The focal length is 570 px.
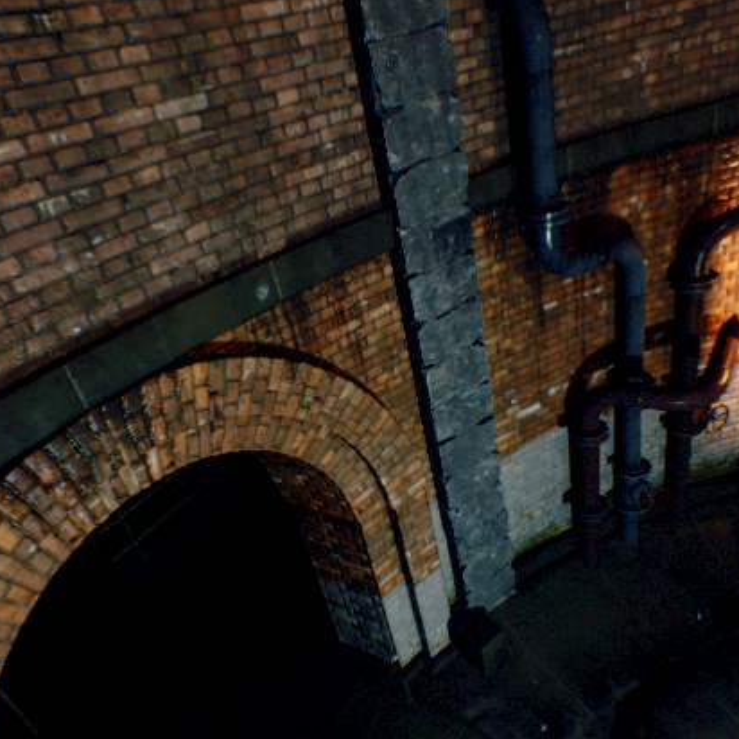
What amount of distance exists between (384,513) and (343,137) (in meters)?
3.14

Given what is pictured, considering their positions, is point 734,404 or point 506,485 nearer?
point 506,485

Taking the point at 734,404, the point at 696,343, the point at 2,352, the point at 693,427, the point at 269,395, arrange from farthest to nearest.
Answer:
the point at 734,404 → the point at 693,427 → the point at 696,343 → the point at 269,395 → the point at 2,352

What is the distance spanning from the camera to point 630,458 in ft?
20.2

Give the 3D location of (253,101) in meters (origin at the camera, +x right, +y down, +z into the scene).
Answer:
(-0.69, -1.58, 3.46)

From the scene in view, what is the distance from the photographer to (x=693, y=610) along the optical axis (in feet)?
20.1

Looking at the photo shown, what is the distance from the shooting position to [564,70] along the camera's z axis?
4.64m

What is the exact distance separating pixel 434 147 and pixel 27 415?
3086mm

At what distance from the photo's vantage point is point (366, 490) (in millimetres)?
4877

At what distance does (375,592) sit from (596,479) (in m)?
2.57

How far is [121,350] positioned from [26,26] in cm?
150

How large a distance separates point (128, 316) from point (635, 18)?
14.6 feet

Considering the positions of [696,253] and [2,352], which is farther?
[696,253]

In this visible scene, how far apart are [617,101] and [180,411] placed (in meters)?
4.28

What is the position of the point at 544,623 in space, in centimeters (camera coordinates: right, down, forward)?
(190, 278, 619)

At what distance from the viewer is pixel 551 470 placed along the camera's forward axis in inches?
246

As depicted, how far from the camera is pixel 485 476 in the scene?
549 centimetres

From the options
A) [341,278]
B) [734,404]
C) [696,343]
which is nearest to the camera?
[341,278]

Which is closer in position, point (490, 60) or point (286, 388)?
point (286, 388)

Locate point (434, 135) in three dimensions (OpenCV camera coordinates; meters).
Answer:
(0.45, -1.61, 4.09)

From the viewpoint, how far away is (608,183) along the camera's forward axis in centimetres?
516

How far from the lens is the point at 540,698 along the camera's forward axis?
18.4ft

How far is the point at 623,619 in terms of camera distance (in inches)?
243
